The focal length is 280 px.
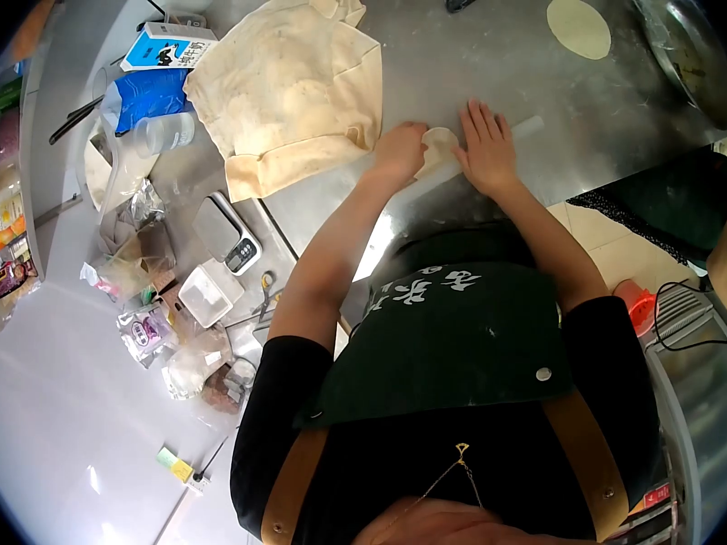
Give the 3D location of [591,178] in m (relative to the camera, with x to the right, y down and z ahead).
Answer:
(0.413, -0.172, 0.358)

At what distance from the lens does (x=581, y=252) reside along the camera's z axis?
291mm

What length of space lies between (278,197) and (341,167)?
15.2 centimetres

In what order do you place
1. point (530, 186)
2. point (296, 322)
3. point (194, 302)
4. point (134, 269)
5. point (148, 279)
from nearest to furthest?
1. point (296, 322)
2. point (530, 186)
3. point (134, 269)
4. point (148, 279)
5. point (194, 302)

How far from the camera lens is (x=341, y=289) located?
1.139ft

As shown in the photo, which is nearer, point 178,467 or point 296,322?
point 296,322

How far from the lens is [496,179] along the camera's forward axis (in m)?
0.364

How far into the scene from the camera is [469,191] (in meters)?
0.480

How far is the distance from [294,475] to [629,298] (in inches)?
67.70

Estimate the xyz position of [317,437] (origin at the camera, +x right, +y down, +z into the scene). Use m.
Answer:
(-0.038, 0.133, 0.195)

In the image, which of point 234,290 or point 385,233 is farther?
point 234,290

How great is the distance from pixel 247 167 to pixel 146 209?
440 mm

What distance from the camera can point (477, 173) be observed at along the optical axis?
0.382m

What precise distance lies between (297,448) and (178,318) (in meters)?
0.803

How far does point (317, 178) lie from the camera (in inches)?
21.20

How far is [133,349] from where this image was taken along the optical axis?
2.190ft

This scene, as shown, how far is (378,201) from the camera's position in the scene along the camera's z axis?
0.364m

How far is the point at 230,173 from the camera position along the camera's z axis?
1.756ft

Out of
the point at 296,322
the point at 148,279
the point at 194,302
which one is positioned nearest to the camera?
the point at 296,322

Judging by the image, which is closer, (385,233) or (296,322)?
(296,322)

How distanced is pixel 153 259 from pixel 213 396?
0.547m

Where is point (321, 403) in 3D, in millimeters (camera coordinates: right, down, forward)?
(-36, 113, 220)

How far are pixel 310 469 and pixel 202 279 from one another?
761 millimetres
